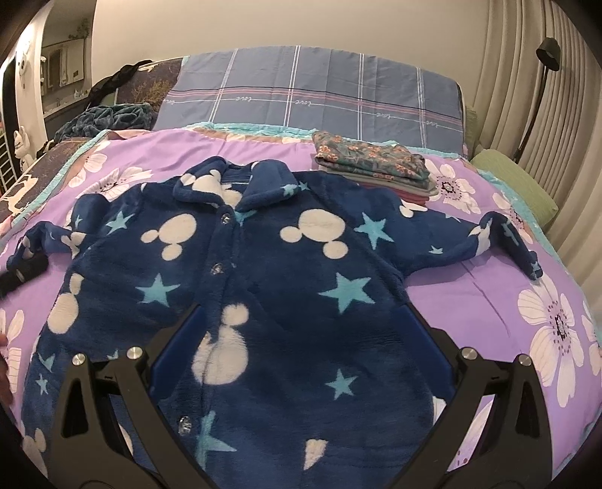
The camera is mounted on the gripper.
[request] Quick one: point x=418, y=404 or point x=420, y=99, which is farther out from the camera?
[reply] Out of point x=420, y=99 and point x=418, y=404, the one further from the camera is point x=420, y=99.
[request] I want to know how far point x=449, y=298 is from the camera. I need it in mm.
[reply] From the lens, point x=449, y=298 is about 220 mm away.
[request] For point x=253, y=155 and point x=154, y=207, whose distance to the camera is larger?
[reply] Of the two, point x=253, y=155 and point x=154, y=207, the farther is point x=253, y=155.
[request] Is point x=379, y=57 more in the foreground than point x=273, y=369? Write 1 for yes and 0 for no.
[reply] 0
